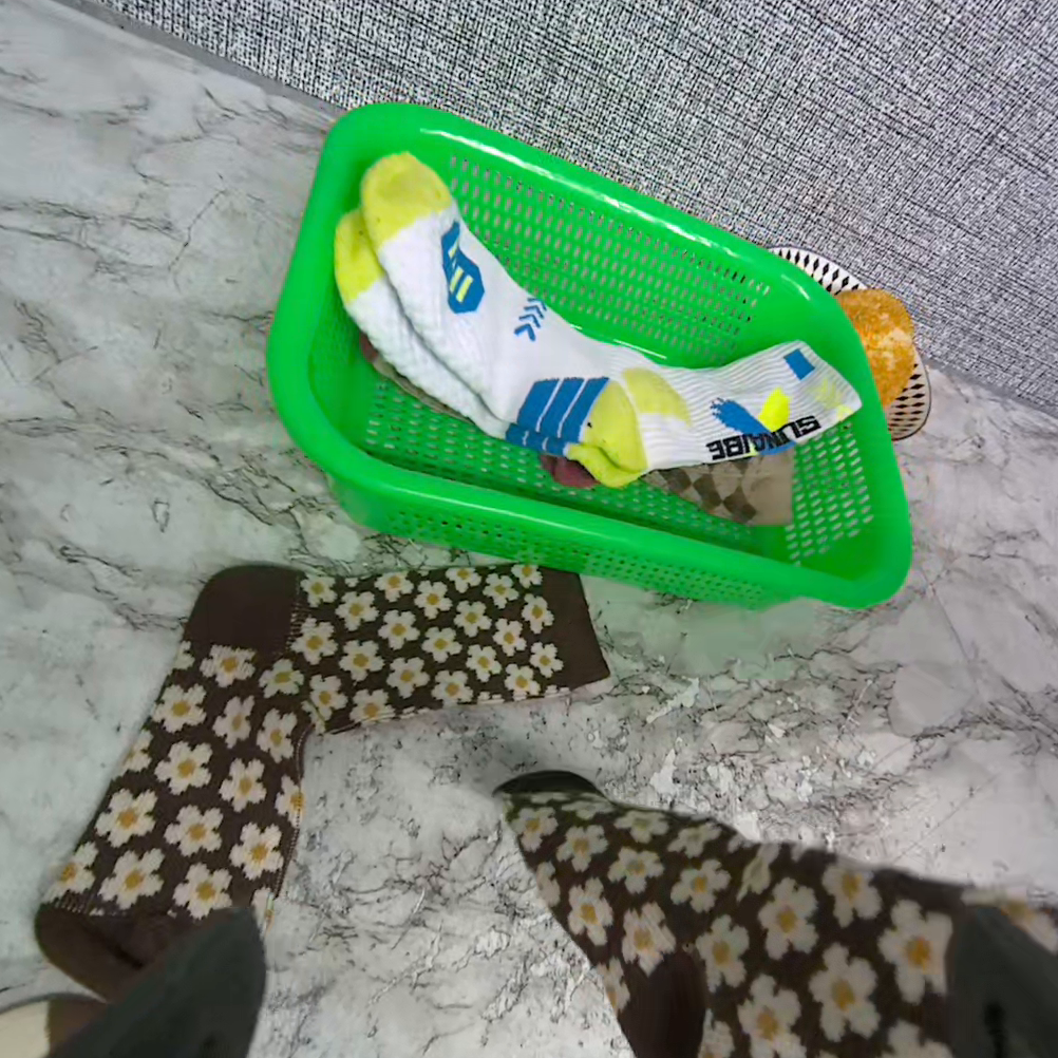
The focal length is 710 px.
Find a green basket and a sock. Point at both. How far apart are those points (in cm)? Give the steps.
Green basket: pixel (658, 282), depth ≈ 51.3 cm
Sock: pixel (587, 401), depth ≈ 41.9 cm
Difference across the image ≈ 11.0 cm
Depth difference = 51.3 - 41.9 = 9.4 cm
Total distance = √(difference across the image² + depth difference²) = √(11.0² + 9.4²) = 14.5 cm
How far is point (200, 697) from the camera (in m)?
0.315
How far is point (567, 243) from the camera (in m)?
0.486
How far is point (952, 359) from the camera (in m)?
0.796
